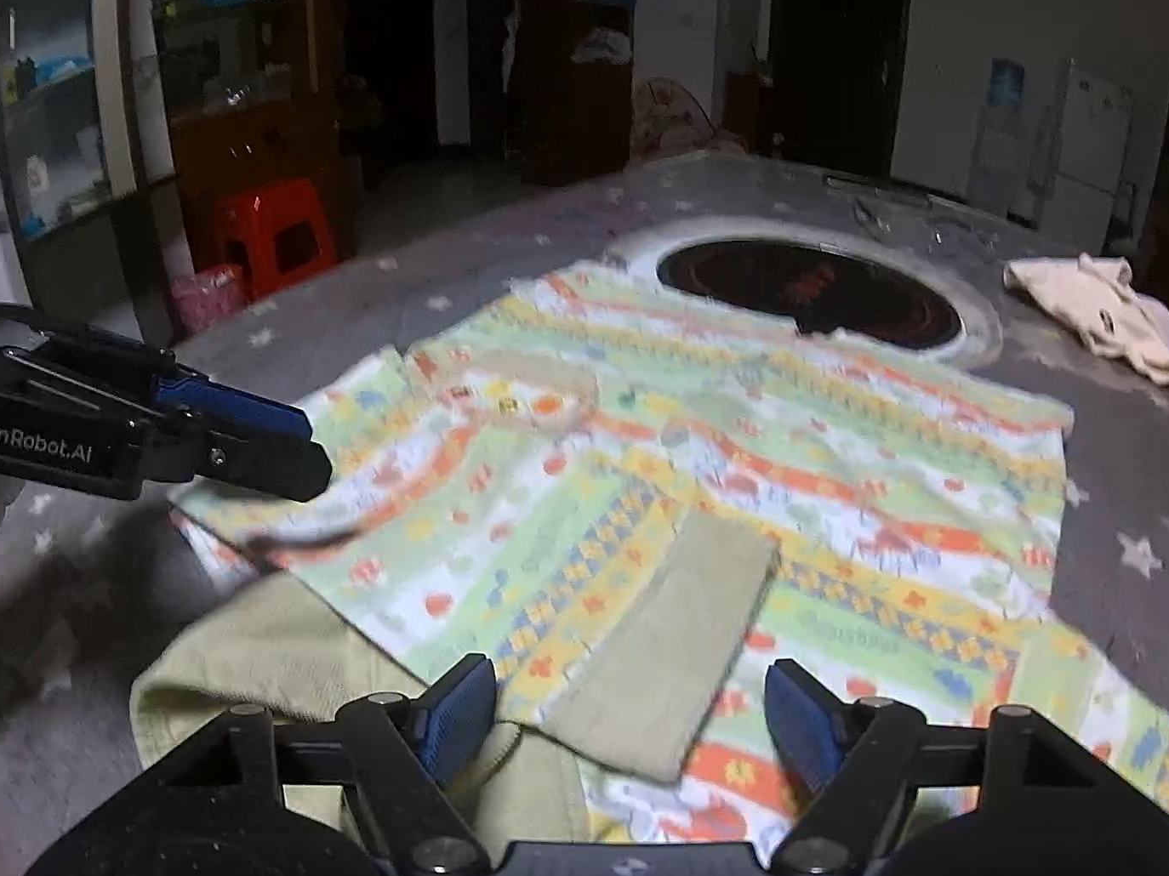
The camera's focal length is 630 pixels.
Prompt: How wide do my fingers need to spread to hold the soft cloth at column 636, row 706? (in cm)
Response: 3.4 cm

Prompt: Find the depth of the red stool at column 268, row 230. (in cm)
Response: 160.6 cm

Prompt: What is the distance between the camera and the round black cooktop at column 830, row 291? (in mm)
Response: 450 mm

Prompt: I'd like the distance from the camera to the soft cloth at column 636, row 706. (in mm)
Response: 162 mm

